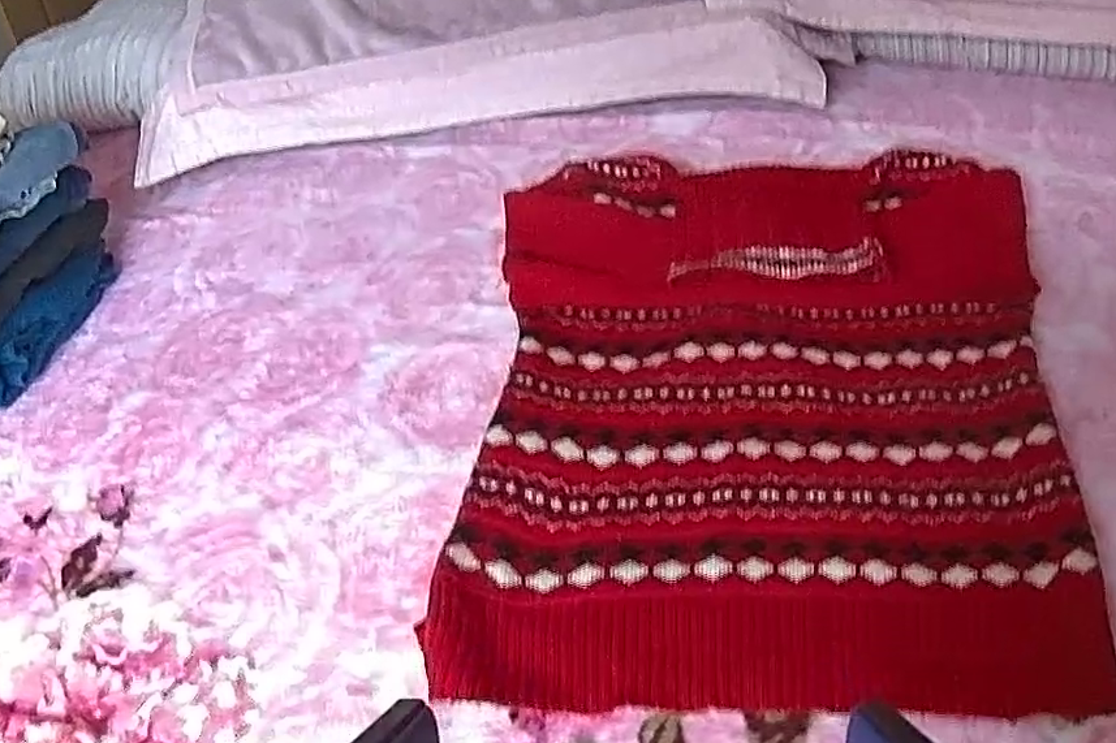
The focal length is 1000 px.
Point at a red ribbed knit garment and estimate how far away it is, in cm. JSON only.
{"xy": [775, 459], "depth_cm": 61.5}
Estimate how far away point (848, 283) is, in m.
0.717
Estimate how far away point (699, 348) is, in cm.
68.9
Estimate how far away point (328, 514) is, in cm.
62.1
